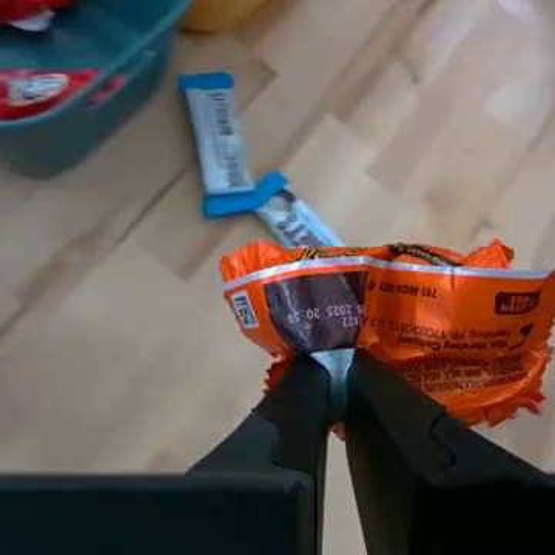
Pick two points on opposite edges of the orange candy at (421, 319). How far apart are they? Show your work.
Real size ≈ 7.4 cm
Opposite edges: (222, 276), (549, 347)
Apparent size = √((549 - 222)² + (347 - 276)²) = 335 px
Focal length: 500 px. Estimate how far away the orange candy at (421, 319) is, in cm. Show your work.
Distance from the camera = focal length × real size / apparent size = 500 × 7.4 / 335 = 11.0 cm
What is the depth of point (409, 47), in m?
0.380
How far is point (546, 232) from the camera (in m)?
0.369
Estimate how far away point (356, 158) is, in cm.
34.1
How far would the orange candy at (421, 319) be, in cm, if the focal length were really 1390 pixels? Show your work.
Distance from the camera = focal length × real size / apparent size = 1390 × 7.4 / 335 = 30.7 cm
